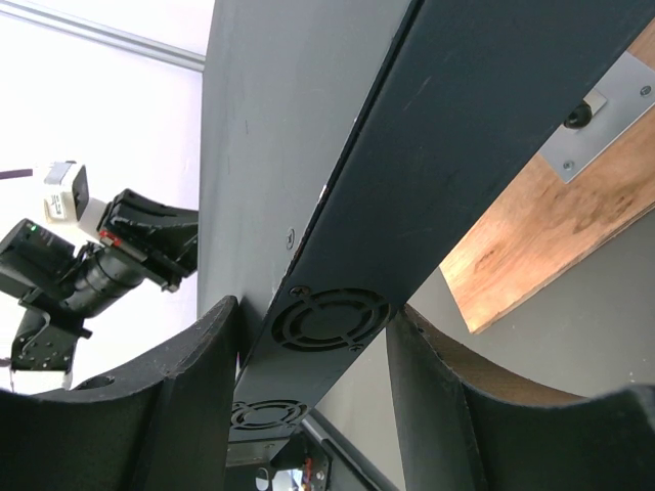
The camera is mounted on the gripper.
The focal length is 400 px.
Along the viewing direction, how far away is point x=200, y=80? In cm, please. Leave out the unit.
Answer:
92.9
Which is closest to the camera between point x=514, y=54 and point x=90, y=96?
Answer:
point x=514, y=54
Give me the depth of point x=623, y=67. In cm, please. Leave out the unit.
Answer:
32.0
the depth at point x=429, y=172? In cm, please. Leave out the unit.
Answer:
8.3
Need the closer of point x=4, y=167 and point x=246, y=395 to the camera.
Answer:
point x=246, y=395
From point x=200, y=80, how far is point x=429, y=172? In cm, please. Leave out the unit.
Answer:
97.9
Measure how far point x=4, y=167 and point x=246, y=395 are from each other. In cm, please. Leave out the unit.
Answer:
90.5
